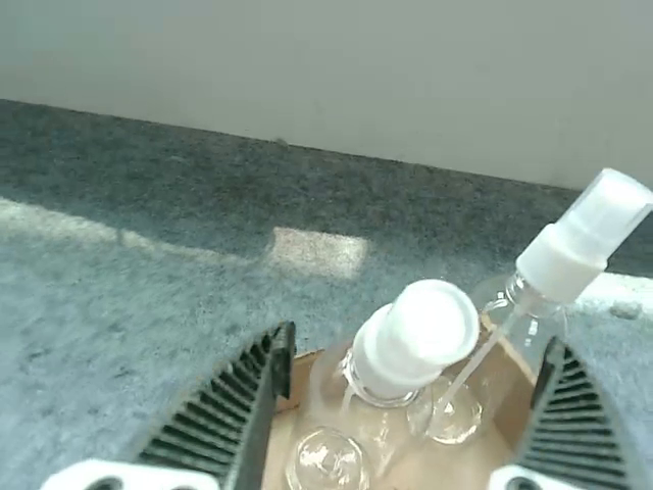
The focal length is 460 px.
point (407, 177) depth value (cm) = 36.8
point (475, 321) depth value (cm) = 10.1
point (36, 166) z distance from camera (cm) = 30.9
deeper object, point (144, 246) vs point (339, 57) = point (339, 57)
lens-to-point (484, 164) distance (cm) = 38.1
point (583, 309) distance from viewpoint (cm) = 30.2
line length point (144, 246) to point (36, 166) (cm) = 10.5
